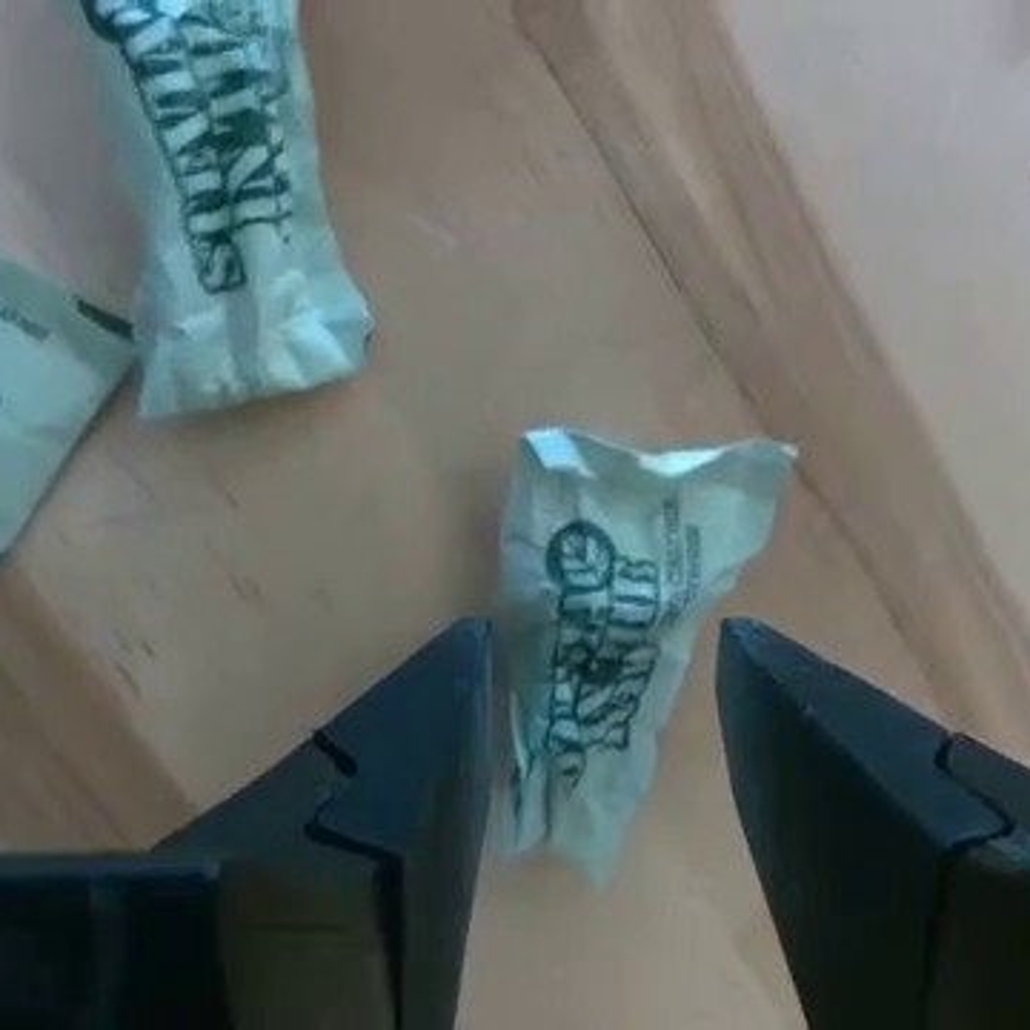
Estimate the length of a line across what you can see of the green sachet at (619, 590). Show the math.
Physical span ≈ 4.9 cm
Opposite edges: (546, 848), (659, 449)
Apparent span = √((659 − 546)² + (848 − 449)²) = 415 px
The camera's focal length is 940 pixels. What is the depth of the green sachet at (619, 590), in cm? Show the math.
Distance = focal length × physical span ÷ apparent span = 940 × 4.9 ÷ 415 = 11.1 cm
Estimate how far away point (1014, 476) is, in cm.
12.6
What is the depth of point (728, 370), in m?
0.117
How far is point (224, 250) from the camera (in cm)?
9.4
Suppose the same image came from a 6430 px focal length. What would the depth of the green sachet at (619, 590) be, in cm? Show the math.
Distance = focal length × physical span ÷ apparent span = 6430 × 4.9 ÷ 415 = 75.9 cm
